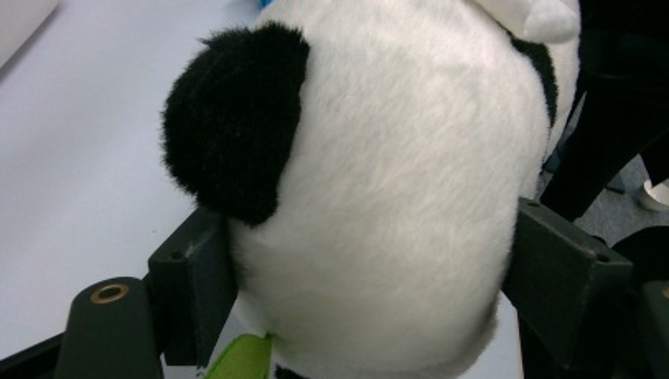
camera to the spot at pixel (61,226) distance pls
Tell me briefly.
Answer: Approximately 19.2 centimeters.
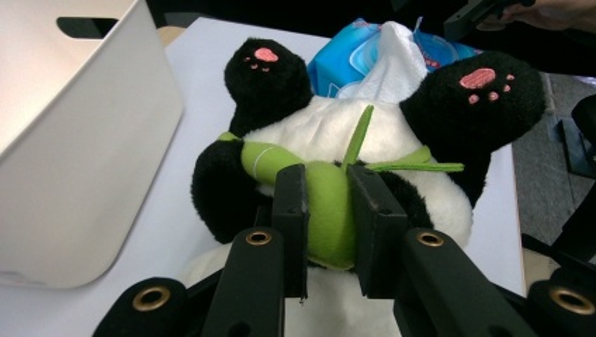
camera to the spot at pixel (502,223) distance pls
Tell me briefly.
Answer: Approximately 28.7 centimeters.
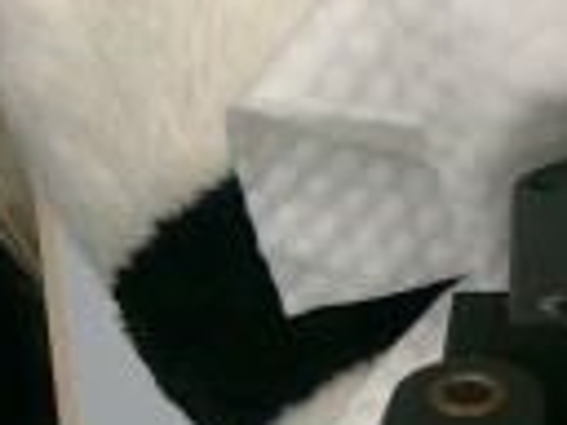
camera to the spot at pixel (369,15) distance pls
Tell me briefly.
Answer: Approximately 11.0 centimeters.
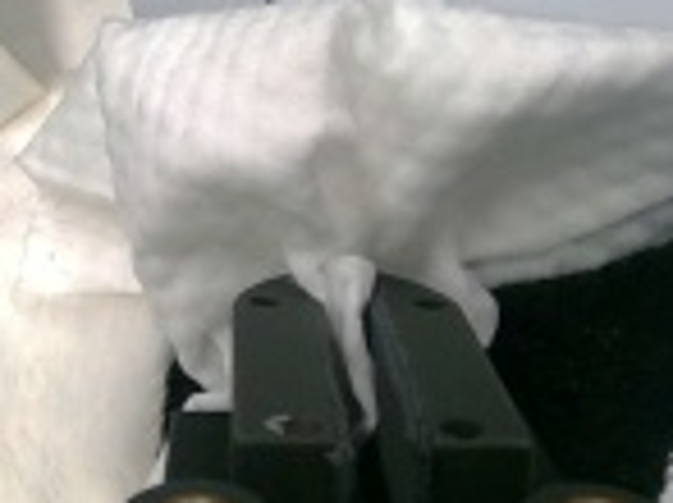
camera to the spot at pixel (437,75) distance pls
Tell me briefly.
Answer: Approximately 9.6 centimeters.
